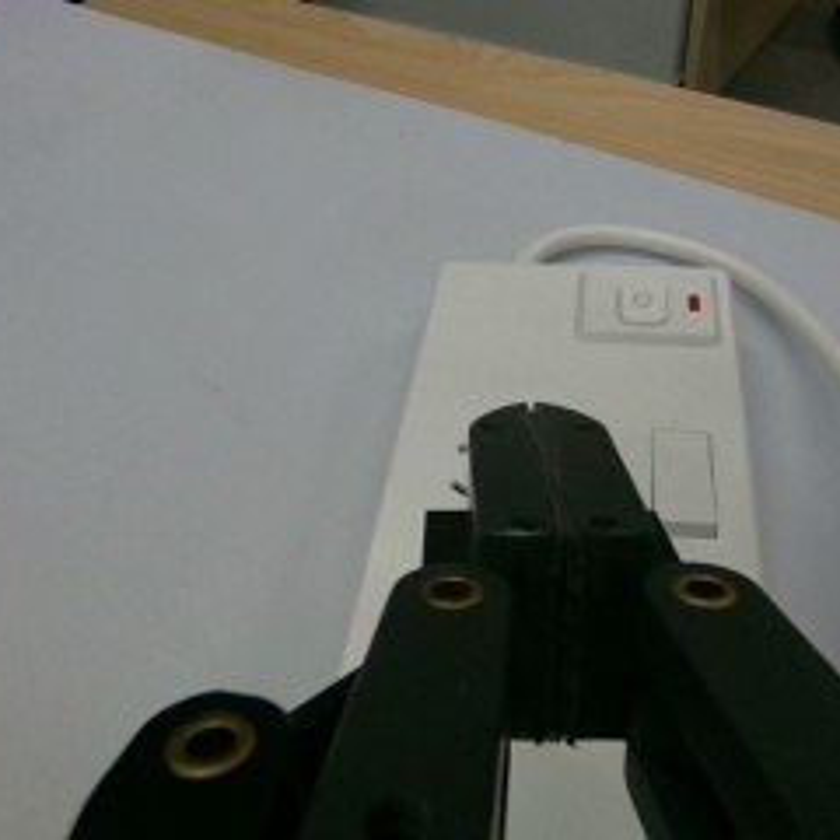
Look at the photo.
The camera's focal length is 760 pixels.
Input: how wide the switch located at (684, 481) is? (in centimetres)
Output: 1.3 cm.
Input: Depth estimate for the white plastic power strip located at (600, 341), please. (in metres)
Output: 0.206 m.
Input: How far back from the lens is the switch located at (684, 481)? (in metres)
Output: 0.175 m.
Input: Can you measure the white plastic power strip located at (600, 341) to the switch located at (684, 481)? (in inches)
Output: 1.9 in.
